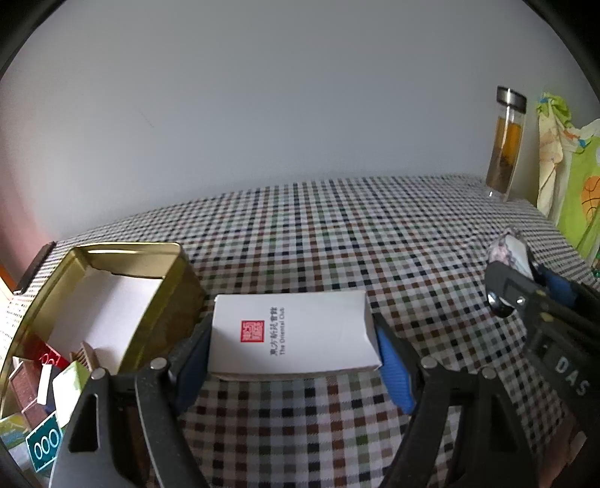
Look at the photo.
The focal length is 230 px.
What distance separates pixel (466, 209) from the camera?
261 millimeters
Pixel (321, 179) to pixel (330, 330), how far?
288 millimeters
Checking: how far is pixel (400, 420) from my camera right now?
98 millimeters
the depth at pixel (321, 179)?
341 millimeters
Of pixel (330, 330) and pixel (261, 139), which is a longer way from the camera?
Pixel (261, 139)
